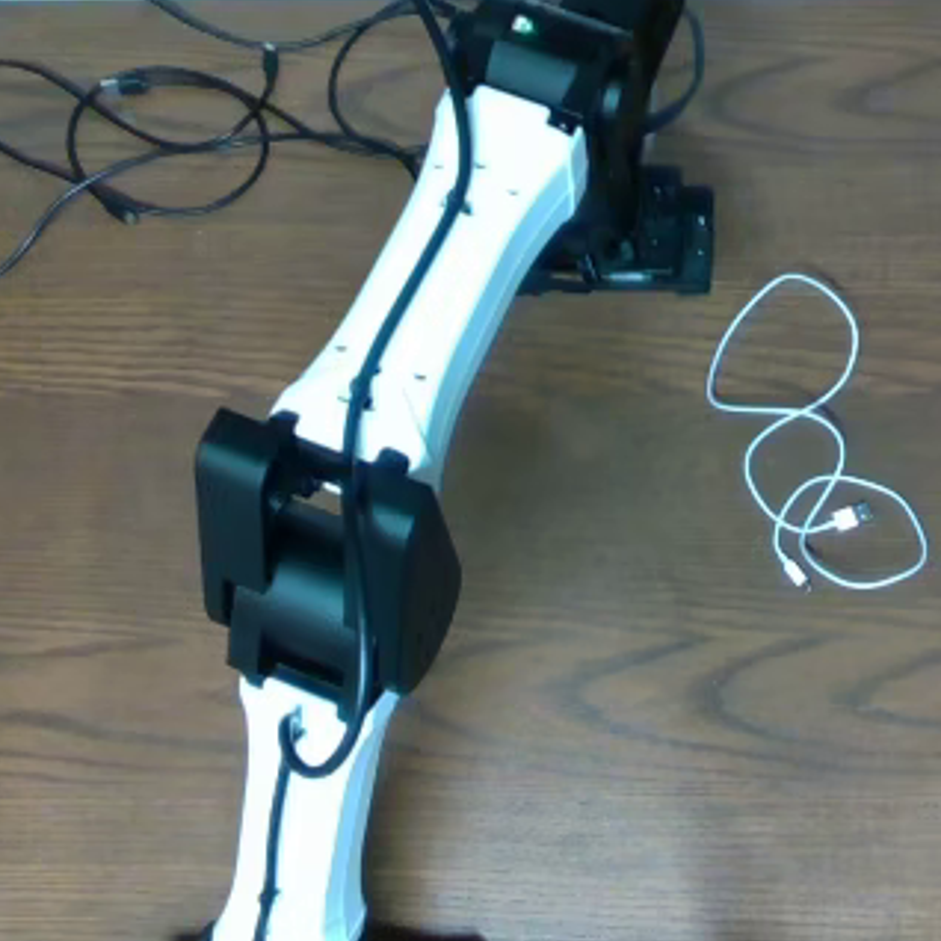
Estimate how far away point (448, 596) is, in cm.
58.8
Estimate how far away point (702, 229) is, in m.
0.772
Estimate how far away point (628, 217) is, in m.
0.730
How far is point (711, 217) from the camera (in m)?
0.773
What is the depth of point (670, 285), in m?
0.764
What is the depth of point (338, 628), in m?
0.542
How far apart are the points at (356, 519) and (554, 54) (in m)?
0.225
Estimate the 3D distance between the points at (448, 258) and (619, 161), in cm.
12.8
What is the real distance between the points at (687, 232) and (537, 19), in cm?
20.7
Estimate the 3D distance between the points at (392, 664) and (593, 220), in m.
0.274
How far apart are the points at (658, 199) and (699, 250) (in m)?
0.037
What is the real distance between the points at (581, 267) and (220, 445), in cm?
29.6
